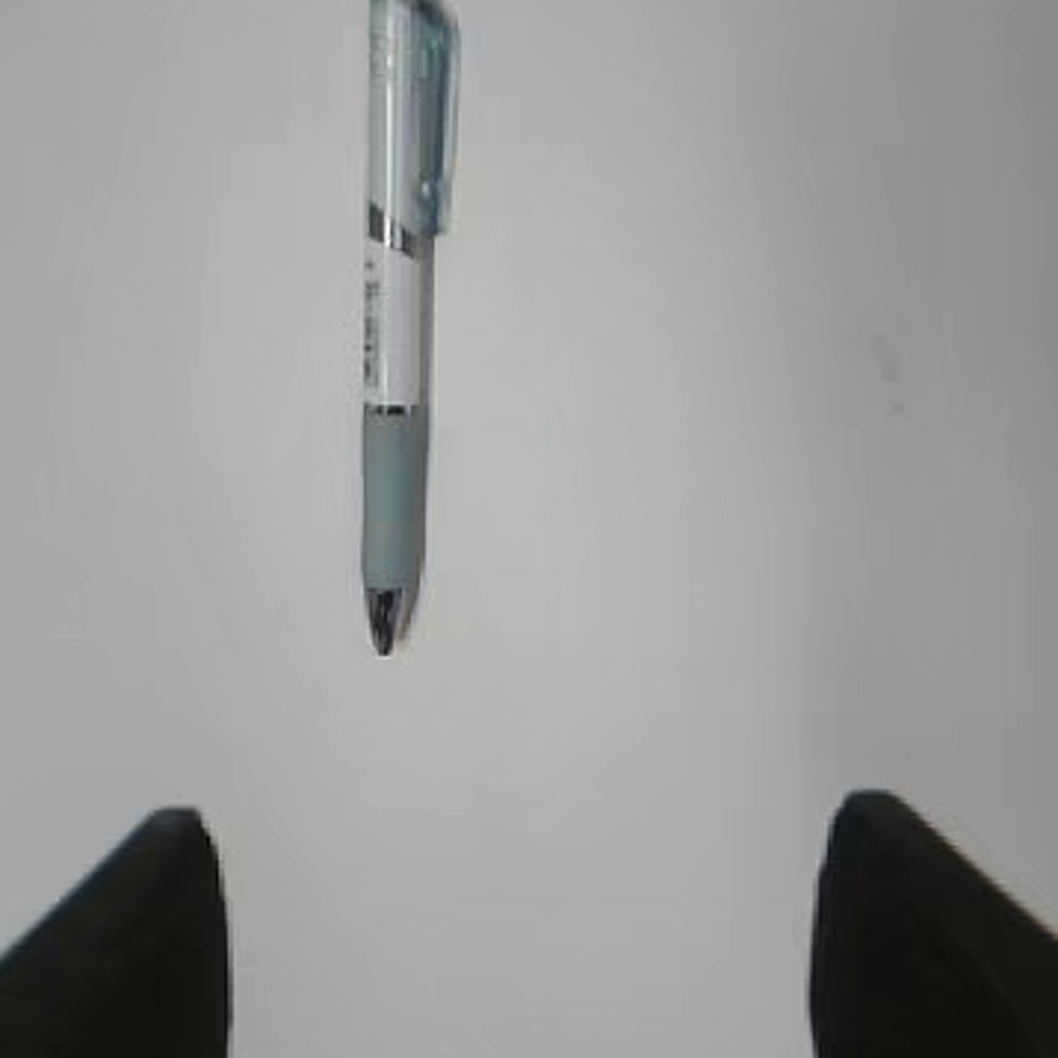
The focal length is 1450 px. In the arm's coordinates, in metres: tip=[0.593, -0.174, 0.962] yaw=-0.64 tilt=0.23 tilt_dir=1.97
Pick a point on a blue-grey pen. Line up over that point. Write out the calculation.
Blue-grey pen: at (409, 22)
Where the gripper would land: (688, 462)
Error right in the image ≈ -0.055 m
Error up in the image ≈ 0.082 m
Image right, in the arm's axes = (cos(yaw), sin(yaw)) = (cos(-0.64), sin(-0.64)) = (0.802, -0.597)
Image up, in the arm's axes = (-sin(yaw), cos(yaw)) = (0.597, 0.802)
Move = error right × image right + error up × image up = -0.055 × (0.802, -0.597) + 0.082 × (0.597, 0.802) = (0.005, 0.099) m
Target = tip + move = (0.593, -0.174) + (0.005, 0.099) = (0.598, -0.075) m
Distance to move = √(0.005² + 0.099²) = 0.099 m
Lined up before moving (within 0.02 m)? 0.099 ≥ 0.02, so no
